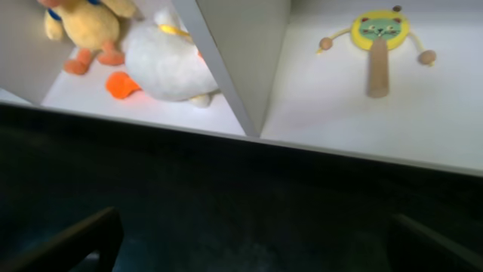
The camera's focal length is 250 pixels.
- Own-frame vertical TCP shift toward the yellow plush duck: up
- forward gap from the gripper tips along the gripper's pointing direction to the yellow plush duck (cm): 26.0
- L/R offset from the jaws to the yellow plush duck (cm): 19.5 left
